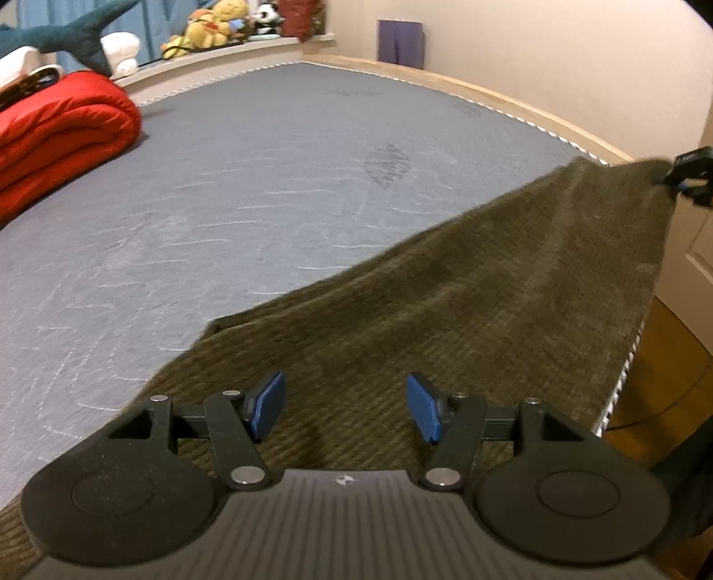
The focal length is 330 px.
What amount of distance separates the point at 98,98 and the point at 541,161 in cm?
101.0

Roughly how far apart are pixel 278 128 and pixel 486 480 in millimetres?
769

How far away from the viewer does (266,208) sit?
455 mm

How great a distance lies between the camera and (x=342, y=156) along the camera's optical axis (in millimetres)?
563

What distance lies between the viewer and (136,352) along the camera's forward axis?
298mm

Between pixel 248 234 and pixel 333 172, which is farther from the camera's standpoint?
pixel 333 172

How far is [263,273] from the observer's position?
0.366 m

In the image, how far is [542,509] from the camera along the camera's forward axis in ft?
0.152

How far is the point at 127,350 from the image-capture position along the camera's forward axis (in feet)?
0.980

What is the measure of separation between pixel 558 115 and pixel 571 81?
0.546 feet

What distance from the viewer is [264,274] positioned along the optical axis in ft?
1.194

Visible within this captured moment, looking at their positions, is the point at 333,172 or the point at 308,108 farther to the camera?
the point at 308,108

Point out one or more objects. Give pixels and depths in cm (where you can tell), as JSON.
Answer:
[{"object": "folded red blanket", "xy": [58, 133]}, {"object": "grey mattress", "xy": [250, 188], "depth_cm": 49.4}]

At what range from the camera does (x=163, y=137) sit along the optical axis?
0.704 m

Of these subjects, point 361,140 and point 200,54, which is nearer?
point 361,140

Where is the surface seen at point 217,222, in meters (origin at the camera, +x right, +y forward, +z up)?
(-0.186, 0.437, 0.110)

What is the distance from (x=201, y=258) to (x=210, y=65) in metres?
1.236

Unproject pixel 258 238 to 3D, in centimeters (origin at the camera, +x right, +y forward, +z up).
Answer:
(-11.5, 40.7, 7.8)
